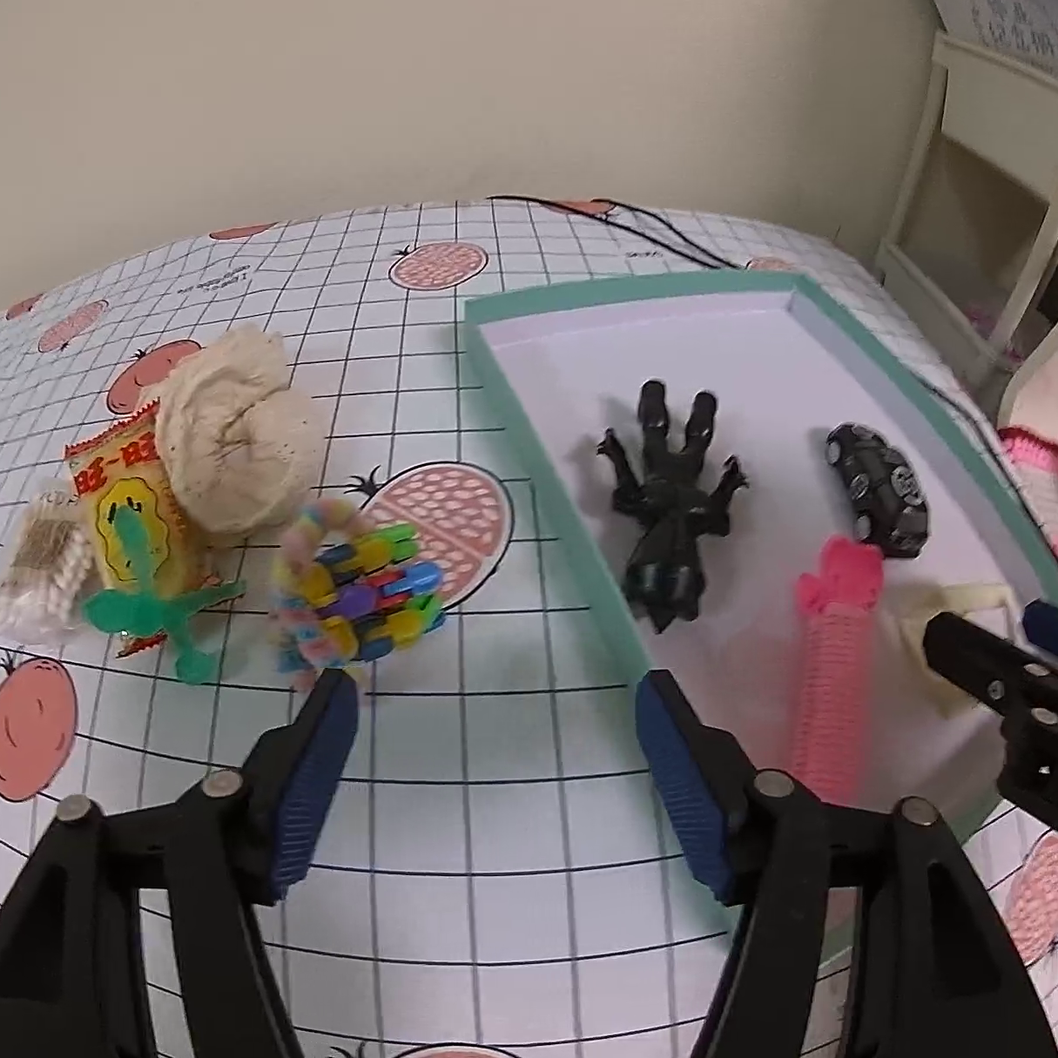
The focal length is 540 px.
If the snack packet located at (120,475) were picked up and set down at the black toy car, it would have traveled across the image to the right.
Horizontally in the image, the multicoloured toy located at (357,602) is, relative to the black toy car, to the left.
